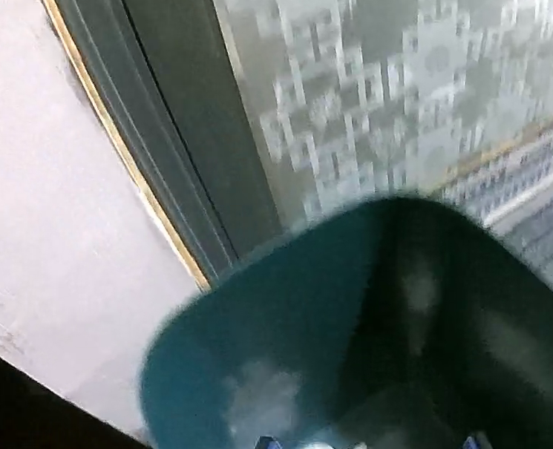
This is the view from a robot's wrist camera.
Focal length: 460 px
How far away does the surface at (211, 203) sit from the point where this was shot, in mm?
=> 322 millimetres or so.
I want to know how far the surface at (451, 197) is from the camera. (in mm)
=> The depth is 488 millimetres.
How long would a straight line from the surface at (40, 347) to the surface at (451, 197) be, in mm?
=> 431 millimetres
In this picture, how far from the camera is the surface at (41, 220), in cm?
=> The surface at (41, 220) sits about 22.3 centimetres away.
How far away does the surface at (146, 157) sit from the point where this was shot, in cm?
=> It's 26.2 centimetres away.
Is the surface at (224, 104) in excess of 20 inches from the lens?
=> No.
